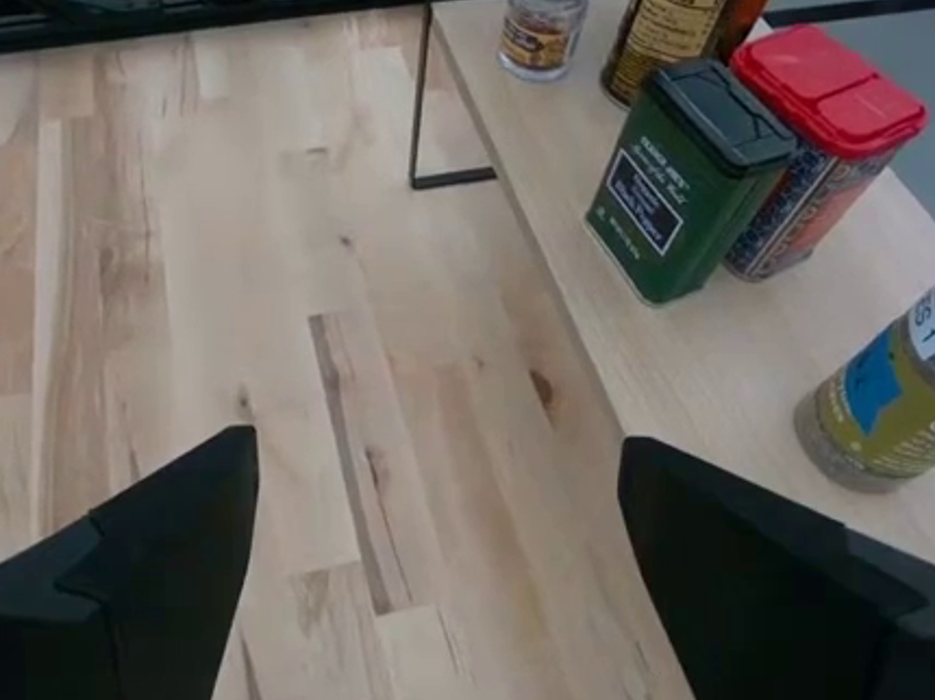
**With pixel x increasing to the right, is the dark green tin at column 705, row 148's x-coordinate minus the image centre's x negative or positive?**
Positive.

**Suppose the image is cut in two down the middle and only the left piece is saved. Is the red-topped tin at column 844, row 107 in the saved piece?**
No.

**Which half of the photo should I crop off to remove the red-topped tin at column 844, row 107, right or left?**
Right.

